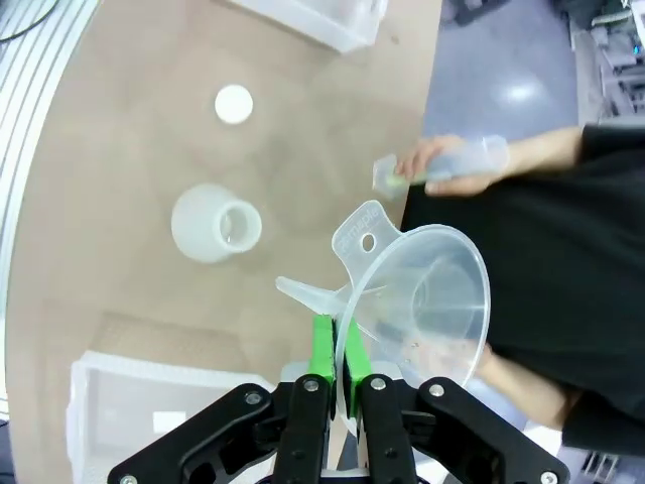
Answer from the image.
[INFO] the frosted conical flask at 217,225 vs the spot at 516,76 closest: The frosted conical flask at 217,225.
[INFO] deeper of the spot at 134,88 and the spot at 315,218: The spot at 315,218.
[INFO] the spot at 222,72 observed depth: 47 centimetres.
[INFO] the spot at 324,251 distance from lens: 58 centimetres.
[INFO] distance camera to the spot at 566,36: 258 centimetres.
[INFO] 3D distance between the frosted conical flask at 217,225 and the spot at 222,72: 27 centimetres.
